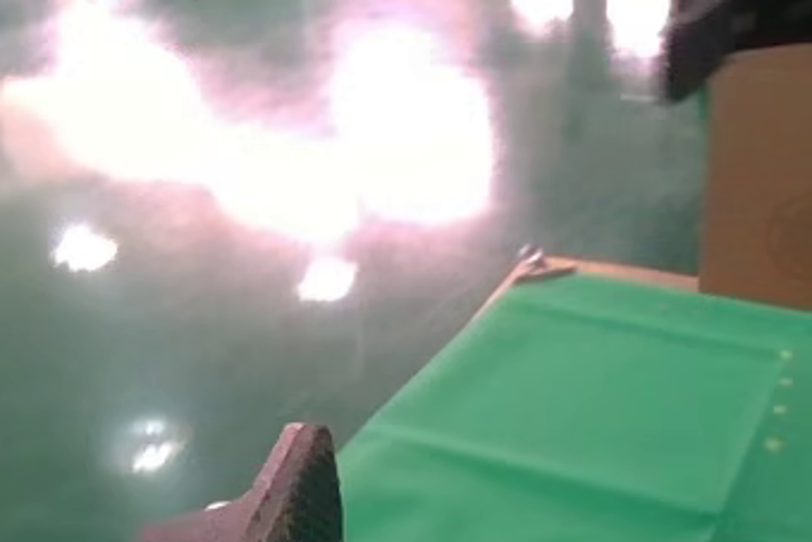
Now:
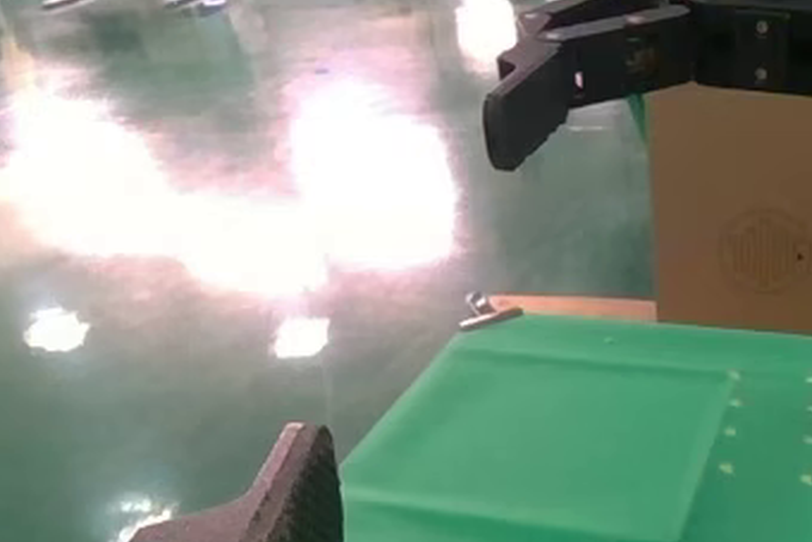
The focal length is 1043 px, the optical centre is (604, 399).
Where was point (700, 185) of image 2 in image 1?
[755, 163]
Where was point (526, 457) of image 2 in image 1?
[573, 412]
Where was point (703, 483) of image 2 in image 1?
[748, 456]
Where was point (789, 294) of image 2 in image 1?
out of view
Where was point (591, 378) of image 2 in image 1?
[641, 341]
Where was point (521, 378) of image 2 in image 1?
[572, 334]
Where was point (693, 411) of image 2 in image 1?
[742, 385]
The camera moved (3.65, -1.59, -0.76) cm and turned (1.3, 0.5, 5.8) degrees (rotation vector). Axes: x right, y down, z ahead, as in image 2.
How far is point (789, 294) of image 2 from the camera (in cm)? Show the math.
Match in image 1: out of view, so can't triangulate
Estimated depth ≈ 192.7 cm
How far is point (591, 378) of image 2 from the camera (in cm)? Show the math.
Match in image 1: (641, 341)
Lens distortion: small
Without the rotation = (641, 341) rotated by (-1.3, -0.5, -5.8) degrees = (627, 362)
Shift in x = 627 − 591 = 36 px
Pixels from centre = 627 − 604 = 23 px
Depth = (focal length × move right − pixels from centre × move ahead) / shift = (1043 × 3.65 − 23 × (-0.76)) / 36 = (3806.95 − (-17.48)) / 36 = 3824.43 / 36 = 106.2 cm
